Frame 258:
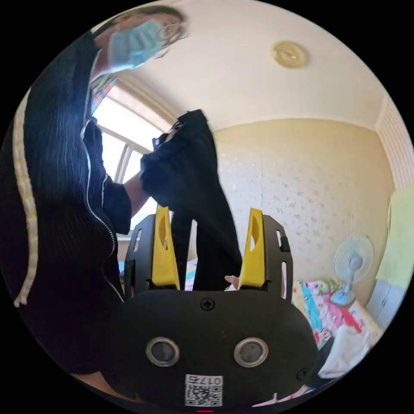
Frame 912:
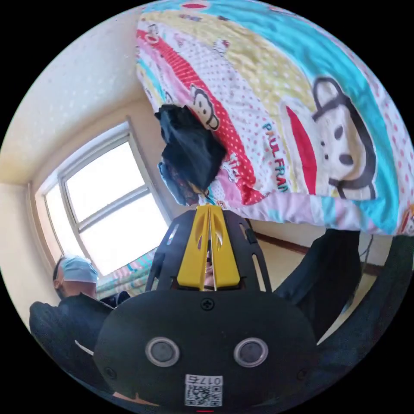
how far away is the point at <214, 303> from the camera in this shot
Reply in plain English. Somewhere near 4 centimetres.
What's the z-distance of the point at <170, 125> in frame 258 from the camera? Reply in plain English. Around 149 centimetres.
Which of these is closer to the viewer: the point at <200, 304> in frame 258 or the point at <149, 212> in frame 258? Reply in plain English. It's the point at <200, 304> in frame 258.
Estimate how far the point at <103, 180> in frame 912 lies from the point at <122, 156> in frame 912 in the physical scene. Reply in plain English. About 32 centimetres apart.
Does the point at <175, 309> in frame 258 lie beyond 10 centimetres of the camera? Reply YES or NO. NO.
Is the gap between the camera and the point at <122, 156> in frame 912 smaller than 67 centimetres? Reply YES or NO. NO.
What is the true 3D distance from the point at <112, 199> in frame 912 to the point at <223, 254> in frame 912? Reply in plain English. My estimate is 132 centimetres.
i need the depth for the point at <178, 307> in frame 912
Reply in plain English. Close to 4 centimetres.
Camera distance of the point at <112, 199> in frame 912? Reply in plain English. The point at <112, 199> in frame 912 sits about 98 centimetres away.
